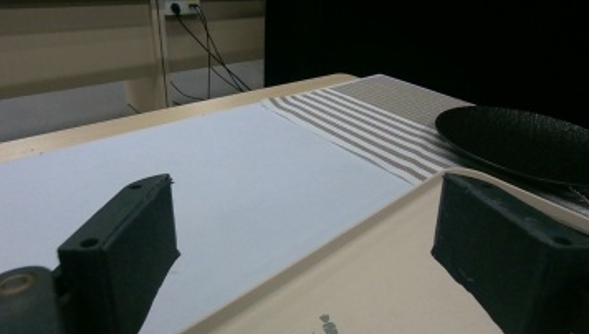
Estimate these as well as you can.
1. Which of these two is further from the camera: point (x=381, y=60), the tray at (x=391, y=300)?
Point (x=381, y=60).
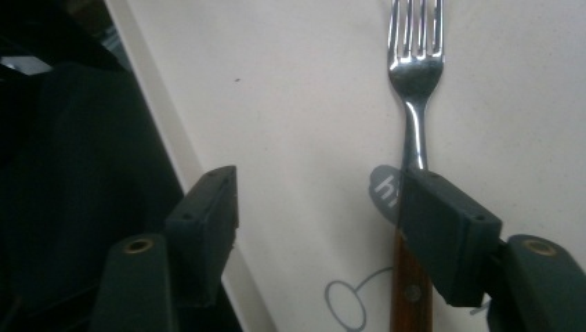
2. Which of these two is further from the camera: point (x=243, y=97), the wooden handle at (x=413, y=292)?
Point (x=243, y=97).
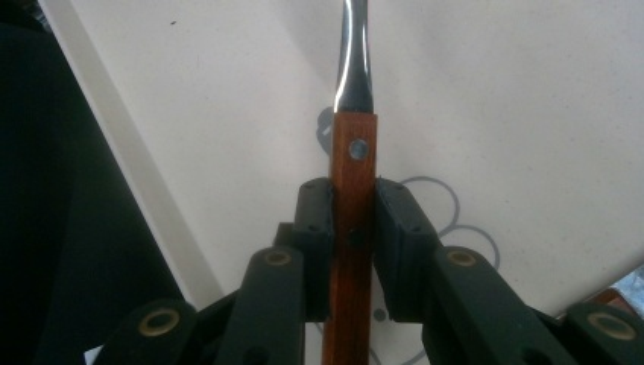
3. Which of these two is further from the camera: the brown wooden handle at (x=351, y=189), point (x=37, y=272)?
Point (x=37, y=272).
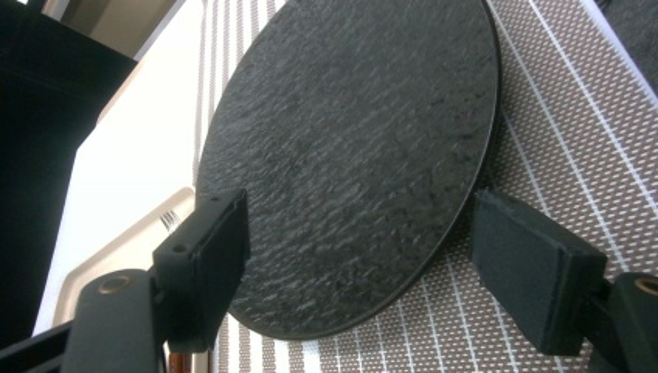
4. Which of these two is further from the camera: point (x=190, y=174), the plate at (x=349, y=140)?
Point (x=190, y=174).
